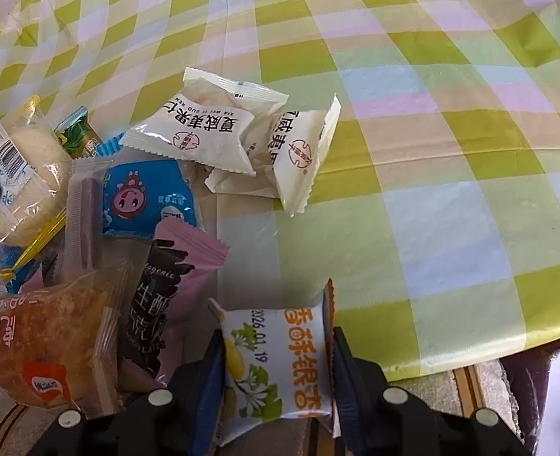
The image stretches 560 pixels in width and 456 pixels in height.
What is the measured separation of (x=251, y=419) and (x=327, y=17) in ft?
1.046

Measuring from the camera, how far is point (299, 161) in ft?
0.436

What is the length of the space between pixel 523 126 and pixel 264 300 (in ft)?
0.667

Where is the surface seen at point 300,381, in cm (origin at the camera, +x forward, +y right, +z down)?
(9.6, 0.7, 5.1)

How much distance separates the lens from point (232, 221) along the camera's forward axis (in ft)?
0.536

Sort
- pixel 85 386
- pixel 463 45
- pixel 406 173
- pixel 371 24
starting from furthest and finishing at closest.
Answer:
pixel 371 24
pixel 463 45
pixel 406 173
pixel 85 386

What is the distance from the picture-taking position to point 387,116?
0.585ft

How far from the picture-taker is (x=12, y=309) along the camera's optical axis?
0.319 feet

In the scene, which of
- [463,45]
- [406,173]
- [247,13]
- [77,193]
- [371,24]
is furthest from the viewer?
[247,13]

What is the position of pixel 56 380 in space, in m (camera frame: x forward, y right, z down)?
(0.084, -0.084, 0.054)

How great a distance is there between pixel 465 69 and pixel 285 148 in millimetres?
177

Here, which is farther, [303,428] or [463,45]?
[463,45]

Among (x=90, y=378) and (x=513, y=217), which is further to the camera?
(x=513, y=217)

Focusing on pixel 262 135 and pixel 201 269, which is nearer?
pixel 201 269

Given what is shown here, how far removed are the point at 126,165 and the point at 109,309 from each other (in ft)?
0.232

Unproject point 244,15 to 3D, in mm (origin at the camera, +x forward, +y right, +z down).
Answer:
(289, -38, -238)

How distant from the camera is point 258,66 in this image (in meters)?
0.228

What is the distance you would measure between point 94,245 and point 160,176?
46 millimetres

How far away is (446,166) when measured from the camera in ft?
0.507

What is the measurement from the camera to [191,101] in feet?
0.489

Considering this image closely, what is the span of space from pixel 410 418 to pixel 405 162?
134 mm

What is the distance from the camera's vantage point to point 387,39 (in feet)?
0.723

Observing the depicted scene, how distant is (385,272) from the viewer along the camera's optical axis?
13.5 cm
